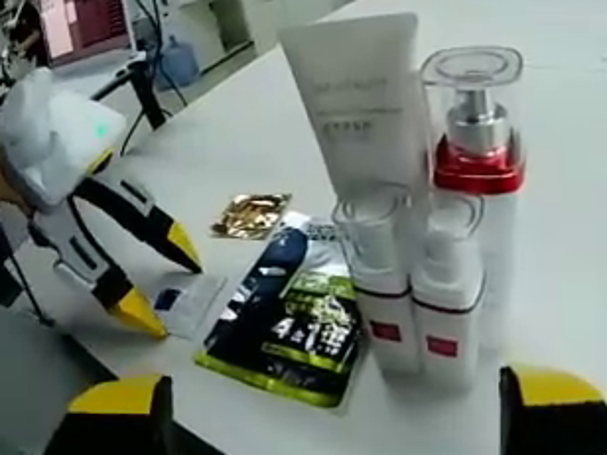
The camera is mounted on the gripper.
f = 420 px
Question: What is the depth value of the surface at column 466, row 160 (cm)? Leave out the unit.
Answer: 14.9

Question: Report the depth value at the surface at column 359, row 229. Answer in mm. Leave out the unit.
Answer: 158

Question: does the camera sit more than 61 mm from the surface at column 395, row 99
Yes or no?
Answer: yes

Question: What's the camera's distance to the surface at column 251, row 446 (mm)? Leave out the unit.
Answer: 219

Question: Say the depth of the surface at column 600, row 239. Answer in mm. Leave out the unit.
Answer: 245

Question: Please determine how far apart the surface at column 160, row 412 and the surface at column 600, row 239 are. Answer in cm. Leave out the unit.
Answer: 29.4

